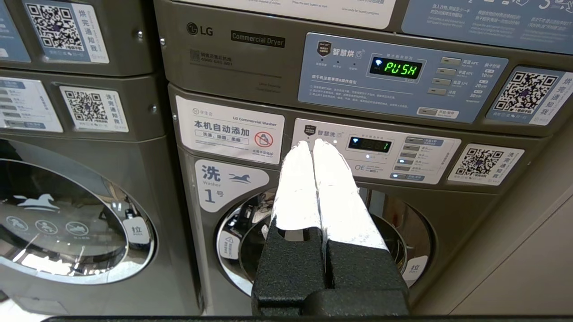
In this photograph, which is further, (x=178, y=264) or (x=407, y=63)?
(x=178, y=264)

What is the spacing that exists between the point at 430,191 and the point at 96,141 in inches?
25.91

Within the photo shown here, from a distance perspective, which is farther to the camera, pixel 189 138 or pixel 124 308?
pixel 124 308

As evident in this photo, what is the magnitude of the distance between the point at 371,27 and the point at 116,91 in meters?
0.428

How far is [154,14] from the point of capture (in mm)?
458

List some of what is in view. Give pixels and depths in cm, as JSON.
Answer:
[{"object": "dryer panel", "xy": [340, 76], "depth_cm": 42.5}]

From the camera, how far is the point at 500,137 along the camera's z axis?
0.491m

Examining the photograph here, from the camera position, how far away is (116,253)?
2.648 feet

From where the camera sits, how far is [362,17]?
0.374 m

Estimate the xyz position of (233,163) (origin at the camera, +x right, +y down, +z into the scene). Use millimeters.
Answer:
(-105, 5, 558)

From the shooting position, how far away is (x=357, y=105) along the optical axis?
450 mm

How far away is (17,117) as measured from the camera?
52.6cm

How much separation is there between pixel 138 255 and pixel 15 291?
53.2 centimetres

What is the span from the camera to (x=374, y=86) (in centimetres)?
43.1

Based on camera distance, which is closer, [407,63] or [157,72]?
[407,63]

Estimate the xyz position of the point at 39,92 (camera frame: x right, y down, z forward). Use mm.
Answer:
(-427, -117, 496)

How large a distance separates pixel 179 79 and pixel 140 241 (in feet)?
1.658

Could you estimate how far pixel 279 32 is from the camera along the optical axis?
396 millimetres
